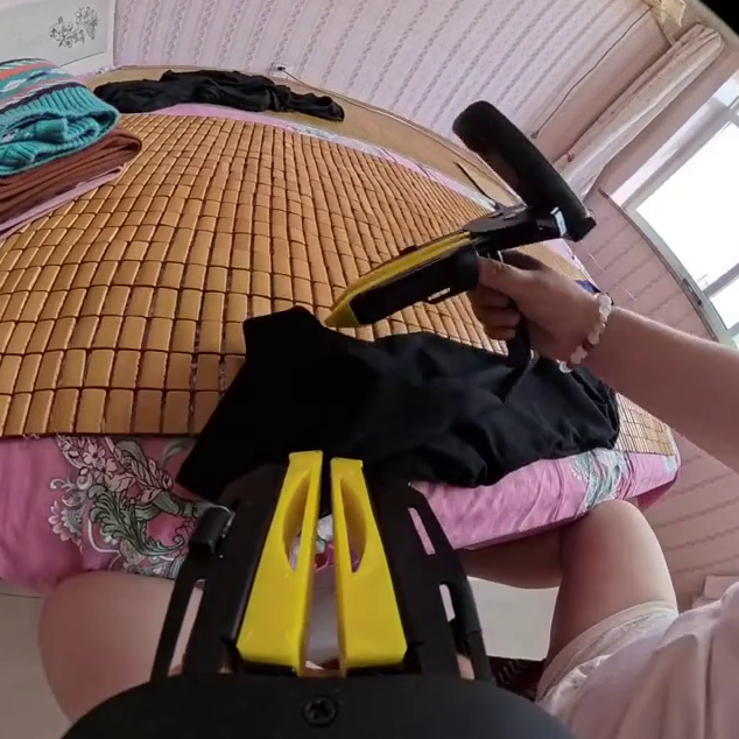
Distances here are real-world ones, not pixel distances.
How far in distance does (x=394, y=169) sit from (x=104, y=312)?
99.0 centimetres

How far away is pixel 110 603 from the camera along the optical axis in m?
0.164

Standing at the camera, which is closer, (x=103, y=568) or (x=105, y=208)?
(x=103, y=568)

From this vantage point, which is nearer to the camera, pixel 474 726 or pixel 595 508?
pixel 474 726

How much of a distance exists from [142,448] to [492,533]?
1.524 ft

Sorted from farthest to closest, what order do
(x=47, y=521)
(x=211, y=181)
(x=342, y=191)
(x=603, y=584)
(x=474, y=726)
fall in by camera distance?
(x=342, y=191), (x=211, y=181), (x=603, y=584), (x=47, y=521), (x=474, y=726)

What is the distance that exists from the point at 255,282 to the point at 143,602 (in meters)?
0.392

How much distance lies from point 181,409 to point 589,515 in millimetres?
759

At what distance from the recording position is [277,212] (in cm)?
55.3

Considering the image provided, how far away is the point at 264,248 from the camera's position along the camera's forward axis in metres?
0.475

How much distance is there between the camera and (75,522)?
7.42 inches

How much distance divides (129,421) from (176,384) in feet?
0.200

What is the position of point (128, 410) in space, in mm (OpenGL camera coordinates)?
(-227, -28, -258)

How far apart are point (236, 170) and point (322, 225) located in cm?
23.5

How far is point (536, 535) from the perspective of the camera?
61.2cm

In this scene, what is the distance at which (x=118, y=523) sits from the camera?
0.207 meters

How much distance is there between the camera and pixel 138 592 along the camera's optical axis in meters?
0.186

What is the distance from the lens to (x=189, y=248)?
0.417 m

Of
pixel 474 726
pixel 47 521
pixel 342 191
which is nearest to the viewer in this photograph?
pixel 474 726

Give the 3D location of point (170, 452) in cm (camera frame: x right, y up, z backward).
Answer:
(-18.4, -6.9, -26.0)

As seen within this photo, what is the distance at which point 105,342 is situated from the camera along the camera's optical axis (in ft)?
0.924

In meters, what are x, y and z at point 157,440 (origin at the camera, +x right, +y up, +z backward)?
(-0.197, -0.057, -0.261)

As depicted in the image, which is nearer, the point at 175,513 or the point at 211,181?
the point at 175,513
